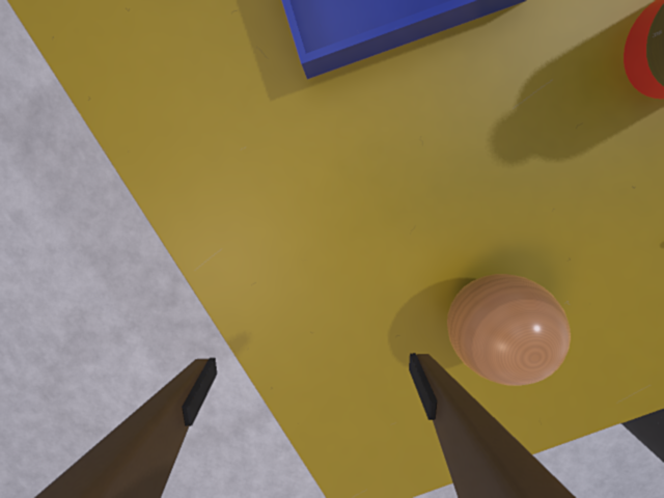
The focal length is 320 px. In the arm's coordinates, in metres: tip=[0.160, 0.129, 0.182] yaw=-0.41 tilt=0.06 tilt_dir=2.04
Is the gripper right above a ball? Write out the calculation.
Ball: pixel (508, 329)
Where the gripper would land: (328, 260)
Gap right in the image ≈ 0.098 m
Gap up in the image ≈ -0.021 m
Image right, in the arm's axes = (cos(yaw), sin(yaw)) = (cos(-0.41), sin(-0.41)) = (0.917, -0.399)
Image up, in the arm's axes = (-sin(yaw), cos(yaw)) = (0.399, 0.917)
Move = gap right × image right + gap up × image up = 0.098 × (0.917, -0.399) + (-0.021) × (0.399, 0.917) = (0.081, -0.058) m
Target = tip + move = (0.160, 0.129) + (0.081, -0.058) = (0.241, 0.071) m
Length of the move = √(0.081² + (-0.058)²) = 0.100 m
Lined up (within 0.02 m)? 0.100 ≥ 0.02, so no
